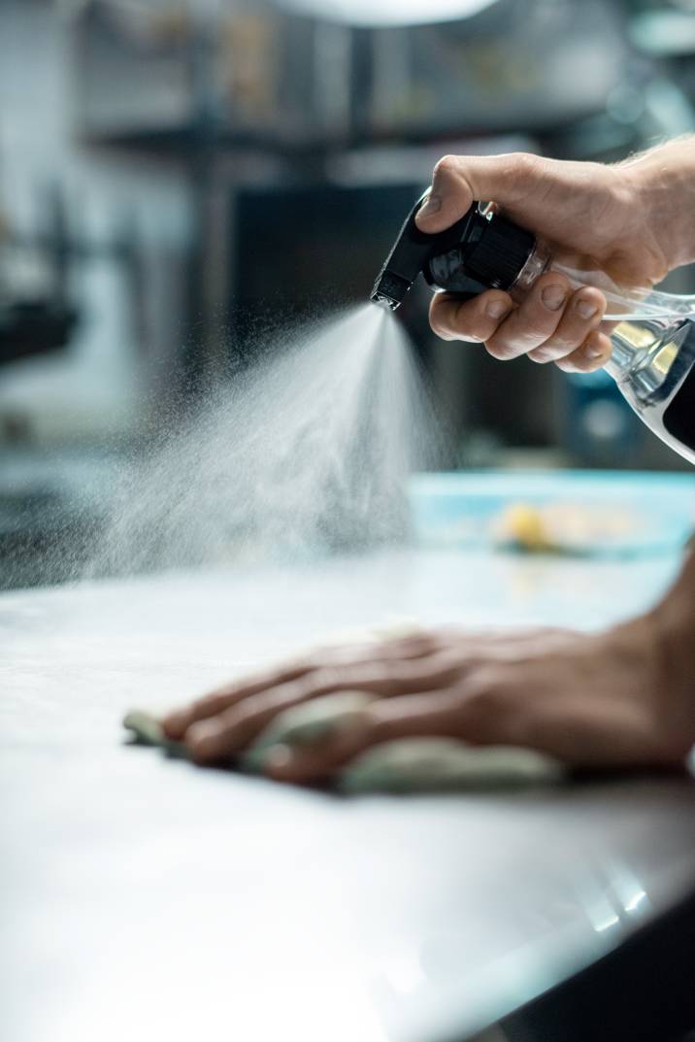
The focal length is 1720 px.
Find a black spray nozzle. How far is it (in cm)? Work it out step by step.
Pixel: (454, 257)
Edges: (380, 274), (534, 239)
Span in pixels = sqrt((534 - 380)**2 + (274 - 239)**2) = 158 px
Physical span ~ 7.0 cm
Distance = focal length * physical span / span in pixels = 1720 * 7.0 / 158 = 76.2 cm
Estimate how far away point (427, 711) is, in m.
0.63
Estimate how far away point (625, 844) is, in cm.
57.7
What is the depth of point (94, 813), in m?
0.60
